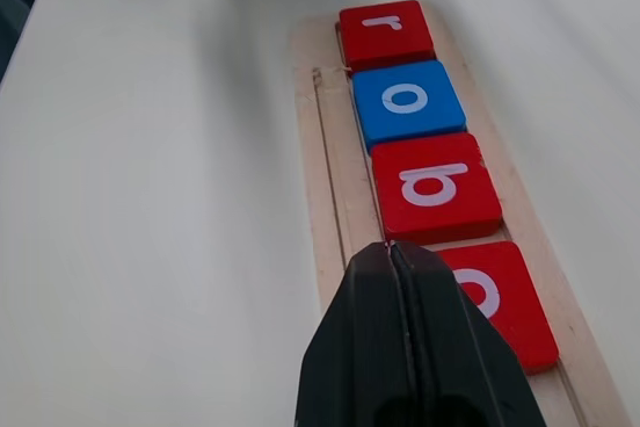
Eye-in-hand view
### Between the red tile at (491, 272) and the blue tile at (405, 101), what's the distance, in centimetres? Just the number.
6.2

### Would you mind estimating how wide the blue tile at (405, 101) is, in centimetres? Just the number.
3.1

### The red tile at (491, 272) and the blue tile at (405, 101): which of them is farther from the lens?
blue tile

